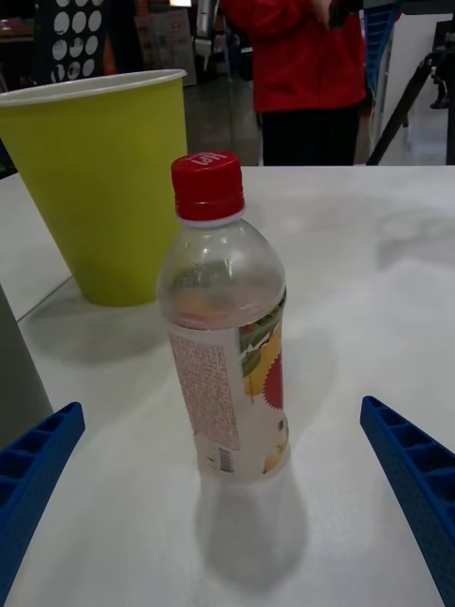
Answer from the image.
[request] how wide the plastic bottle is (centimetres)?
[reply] around 5.9 centimeters
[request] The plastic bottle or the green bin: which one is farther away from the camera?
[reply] the green bin
